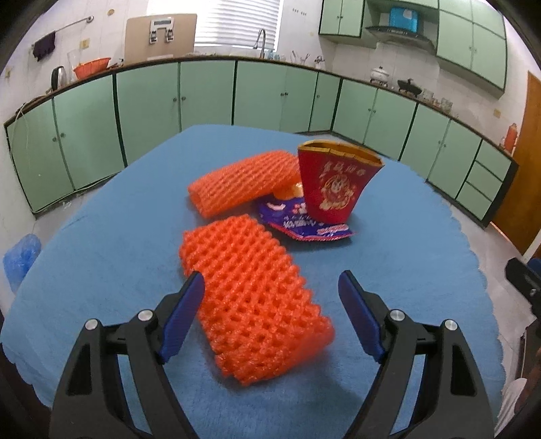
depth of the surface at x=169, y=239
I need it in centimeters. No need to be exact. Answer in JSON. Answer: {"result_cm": 18}
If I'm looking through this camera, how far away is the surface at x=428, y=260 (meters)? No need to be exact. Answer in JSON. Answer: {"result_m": 0.19}
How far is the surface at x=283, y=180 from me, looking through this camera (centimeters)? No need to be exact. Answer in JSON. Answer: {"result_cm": 23}
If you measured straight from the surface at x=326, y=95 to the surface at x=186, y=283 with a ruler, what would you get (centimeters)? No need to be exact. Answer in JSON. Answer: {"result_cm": 246}
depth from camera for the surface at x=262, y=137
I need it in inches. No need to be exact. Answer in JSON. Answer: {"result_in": 16}
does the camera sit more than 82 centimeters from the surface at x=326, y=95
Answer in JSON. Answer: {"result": true}
